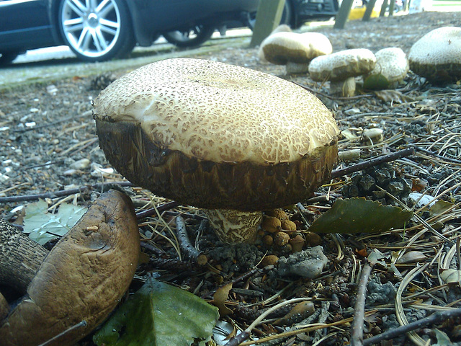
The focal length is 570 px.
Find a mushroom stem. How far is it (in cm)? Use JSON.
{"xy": [235, 224], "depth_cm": 35.6}
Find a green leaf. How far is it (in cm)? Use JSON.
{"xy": [360, 217], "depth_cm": 34.3}
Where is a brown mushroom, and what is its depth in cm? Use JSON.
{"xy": [217, 138], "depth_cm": 29.2}
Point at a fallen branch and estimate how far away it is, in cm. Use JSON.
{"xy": [372, 162], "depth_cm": 38.1}
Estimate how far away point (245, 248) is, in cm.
36.0
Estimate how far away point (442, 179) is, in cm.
42.3
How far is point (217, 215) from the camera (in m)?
0.36
